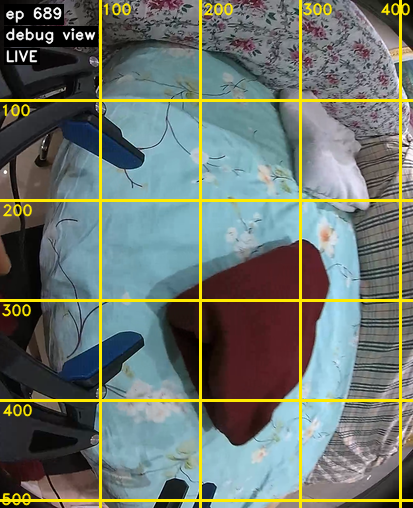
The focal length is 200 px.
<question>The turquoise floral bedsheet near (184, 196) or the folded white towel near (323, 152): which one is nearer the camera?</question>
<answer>The turquoise floral bedsheet</answer>
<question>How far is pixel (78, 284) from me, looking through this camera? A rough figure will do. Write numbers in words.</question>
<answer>Sixteen centimetres</answer>
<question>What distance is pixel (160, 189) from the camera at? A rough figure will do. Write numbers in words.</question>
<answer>Twenty-one centimetres</answer>
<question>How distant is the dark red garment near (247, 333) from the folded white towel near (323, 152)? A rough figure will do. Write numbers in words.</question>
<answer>Forty-three centimetres</answer>
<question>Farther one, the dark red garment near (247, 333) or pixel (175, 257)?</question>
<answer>Pixel (175, 257)</answer>
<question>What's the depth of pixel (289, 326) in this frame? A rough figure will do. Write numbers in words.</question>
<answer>Twenty-one centimetres</answer>
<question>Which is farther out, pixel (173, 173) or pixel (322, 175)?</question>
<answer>Pixel (322, 175)</answer>
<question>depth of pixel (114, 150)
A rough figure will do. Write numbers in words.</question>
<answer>Nine centimetres</answer>
